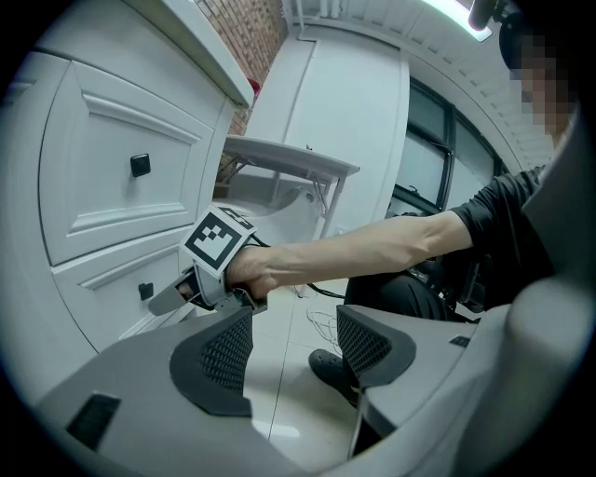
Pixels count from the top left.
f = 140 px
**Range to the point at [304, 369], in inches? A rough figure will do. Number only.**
16

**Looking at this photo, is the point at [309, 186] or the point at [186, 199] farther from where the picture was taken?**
point at [309, 186]

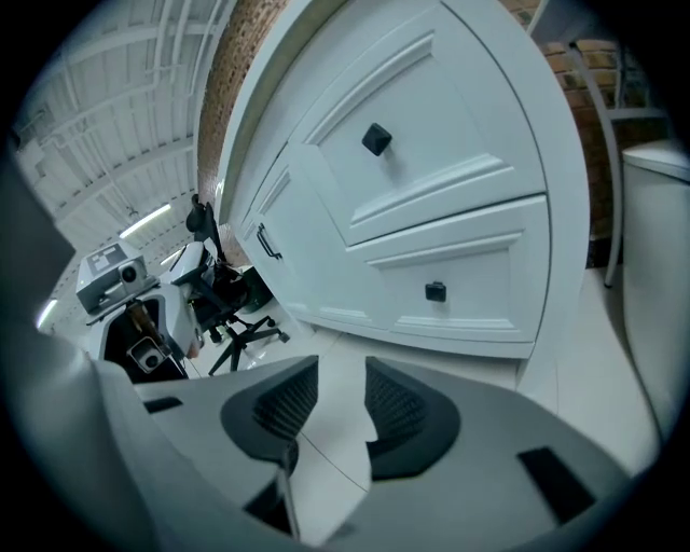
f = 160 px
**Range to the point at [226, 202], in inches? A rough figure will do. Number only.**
19

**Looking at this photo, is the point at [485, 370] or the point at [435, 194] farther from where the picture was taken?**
point at [485, 370]

